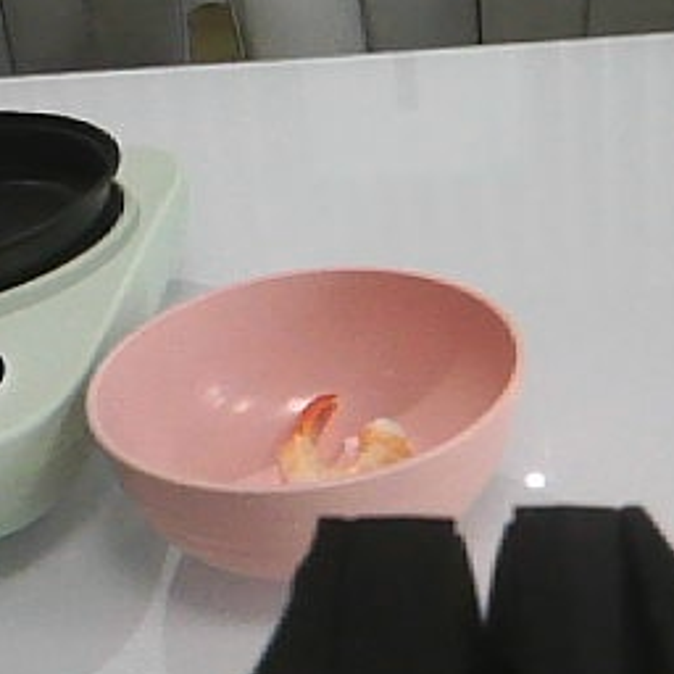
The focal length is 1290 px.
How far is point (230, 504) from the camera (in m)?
0.34
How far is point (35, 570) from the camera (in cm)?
41.0
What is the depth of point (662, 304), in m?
0.54
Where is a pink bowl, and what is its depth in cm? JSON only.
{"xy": [193, 406], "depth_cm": 43.1}
